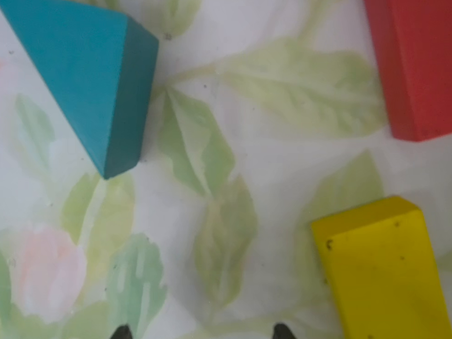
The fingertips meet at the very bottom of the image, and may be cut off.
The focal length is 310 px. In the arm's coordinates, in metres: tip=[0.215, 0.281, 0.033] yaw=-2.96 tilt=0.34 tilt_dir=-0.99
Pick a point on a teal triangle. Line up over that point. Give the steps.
Teal triangle: pixel (72, 37)
Spot straight below the gripper: (211, 291)
Offset right in the picture ≈ -0.034 m
Offset up in the picture ≈ 0.082 m
Picture right, in the arm's axes = (cos(yaw), sin(yaw)) = (cos(-2.96), sin(-2.96)) = (-0.984, -0.181)
Picture up, in the arm's axes = (-sin(yaw), cos(yaw)) = (0.181, -0.984)
Move = offset right * picture right + offset up * picture up = -0.034 * (-0.984, -0.181) + 0.082 * (0.181, -0.984) = (0.048, -0.075) m
Goal = tip + move = (0.215, 0.281) + (0.048, -0.075) = (0.263, 0.206) m
Distance to move = sqrt(0.048^2 + (-0.075)^2) = 0.089 m
Lined up before moving (within 0.02 m)? 0.089 >= 0.02, so no
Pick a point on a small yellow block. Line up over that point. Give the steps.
Small yellow block: pixel (372, 242)
Spot straight below the gripper: (211, 291)
Offset right in the picture ≈ 0.052 m
Offset up in the picture ≈ 0.027 m
Picture right, in the arm's axes = (cos(yaw), sin(yaw)) = (cos(-2.96), sin(-2.96)) = (-0.984, -0.181)
Picture up, in the arm's axes = (-sin(yaw), cos(yaw)) = (0.181, -0.984)
Move = offset right * picture right + offset up * picture up = 0.052 * (-0.984, -0.181) + 0.027 * (0.181, -0.984) = (-0.046, -0.036) m
Goal = tip + move = (0.215, 0.281) + (-0.046, -0.036) = (0.169, 0.245) m
Distance to move = sqrt((-0.046)^2 + (-0.036)^2) = 0.058 m
Lined up before moving (within 0.02 m)? 0.058 >= 0.02, so no
